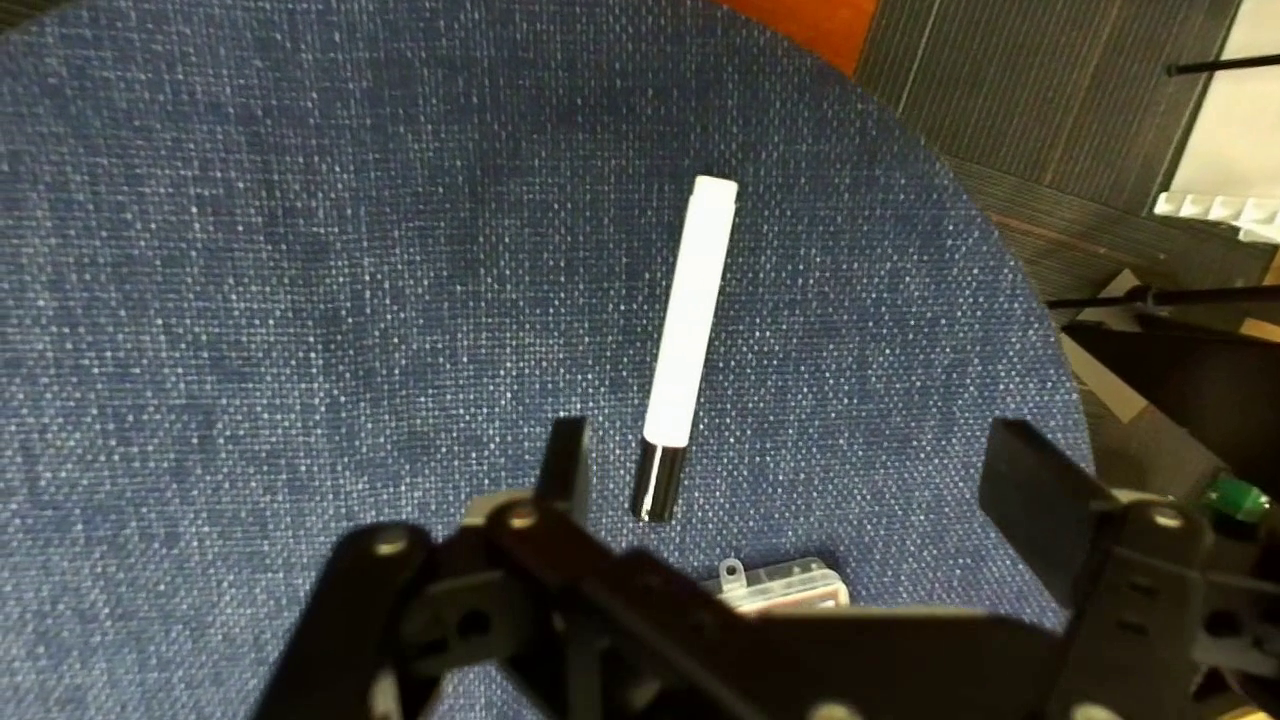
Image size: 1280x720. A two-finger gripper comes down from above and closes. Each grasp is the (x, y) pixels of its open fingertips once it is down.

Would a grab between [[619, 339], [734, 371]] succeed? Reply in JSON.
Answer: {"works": true}

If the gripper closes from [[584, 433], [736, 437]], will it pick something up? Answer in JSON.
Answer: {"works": true}

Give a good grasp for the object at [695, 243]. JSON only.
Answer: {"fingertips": [[630, 346], [725, 359]]}

